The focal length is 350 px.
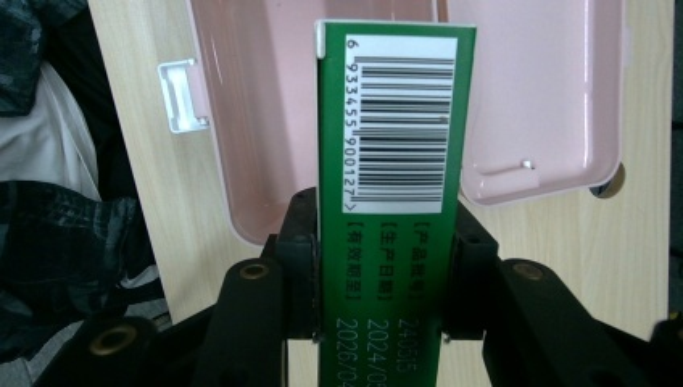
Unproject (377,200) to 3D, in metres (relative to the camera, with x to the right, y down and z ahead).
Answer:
(0.008, 0.002, 0.074)

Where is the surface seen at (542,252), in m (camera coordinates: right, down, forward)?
(0.240, 0.071, 0.415)

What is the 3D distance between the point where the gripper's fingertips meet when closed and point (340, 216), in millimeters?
39

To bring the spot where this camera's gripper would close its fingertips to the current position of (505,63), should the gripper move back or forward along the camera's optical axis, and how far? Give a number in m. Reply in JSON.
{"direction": "forward", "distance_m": 0.164}

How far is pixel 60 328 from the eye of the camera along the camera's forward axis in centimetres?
45.4

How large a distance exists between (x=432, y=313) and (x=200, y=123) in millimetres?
195

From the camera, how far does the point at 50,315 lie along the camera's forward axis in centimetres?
41.5

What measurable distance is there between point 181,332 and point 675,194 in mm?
1614

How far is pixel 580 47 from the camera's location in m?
0.290

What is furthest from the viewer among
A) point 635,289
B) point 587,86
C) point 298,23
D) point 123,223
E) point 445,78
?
point 635,289

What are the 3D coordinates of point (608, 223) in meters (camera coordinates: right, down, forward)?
(0.324, 0.037, 0.421)

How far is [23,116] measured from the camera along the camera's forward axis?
331 millimetres

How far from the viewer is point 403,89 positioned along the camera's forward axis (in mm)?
67

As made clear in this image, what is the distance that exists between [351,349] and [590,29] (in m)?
0.335

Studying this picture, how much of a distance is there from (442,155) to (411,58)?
20 mm

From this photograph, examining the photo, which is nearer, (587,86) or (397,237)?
(397,237)

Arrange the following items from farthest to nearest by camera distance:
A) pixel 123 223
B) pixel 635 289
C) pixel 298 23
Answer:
pixel 635 289 > pixel 123 223 > pixel 298 23

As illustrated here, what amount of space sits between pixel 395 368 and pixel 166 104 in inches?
8.68

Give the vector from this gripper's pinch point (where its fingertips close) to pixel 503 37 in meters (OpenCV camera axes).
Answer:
(0.119, -0.128, 0.161)

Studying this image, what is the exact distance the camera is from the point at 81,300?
1.422 ft

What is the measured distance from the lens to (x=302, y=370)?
0.398 meters

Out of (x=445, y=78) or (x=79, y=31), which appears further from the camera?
(x=79, y=31)

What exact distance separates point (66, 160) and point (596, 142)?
0.513 m

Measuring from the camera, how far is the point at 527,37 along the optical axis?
27.8cm

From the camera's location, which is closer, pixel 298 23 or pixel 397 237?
pixel 397 237

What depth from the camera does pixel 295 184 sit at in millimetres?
361

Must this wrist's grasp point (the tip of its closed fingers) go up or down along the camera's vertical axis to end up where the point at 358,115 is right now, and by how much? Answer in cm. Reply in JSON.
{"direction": "up", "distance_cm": 2.2}
